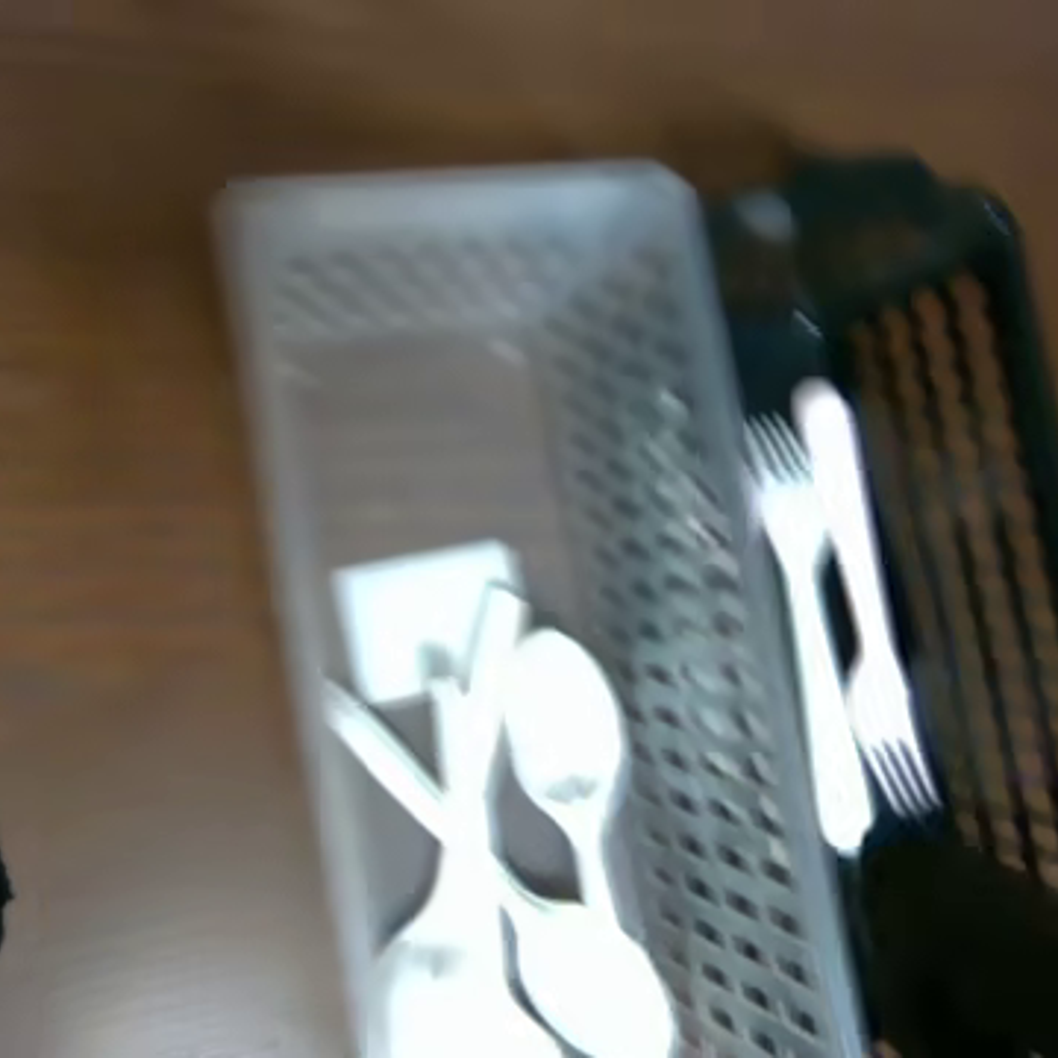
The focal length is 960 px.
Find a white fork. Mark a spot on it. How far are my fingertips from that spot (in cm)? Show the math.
Where the fingertips would meet: at (412, 868), depth ≈ 9.5 cm
White fork: at (777, 456), depth ≈ 35.7 cm
Ahead = object depth - fingertip depth = 35.7 - 9.5 = 26.2 cm
Right of the fingertips ≈ 13.4 cm
Down from the fingertips ≈ -6.1 cm
Distance = sqrt(ahead^2 + right^2 + down^2) = sqrt(26.2^2 + 13.4^2 + (-6.1)^2) = 30.1 cm
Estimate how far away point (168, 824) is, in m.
0.292
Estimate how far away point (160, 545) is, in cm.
30.3
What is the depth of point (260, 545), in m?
0.311
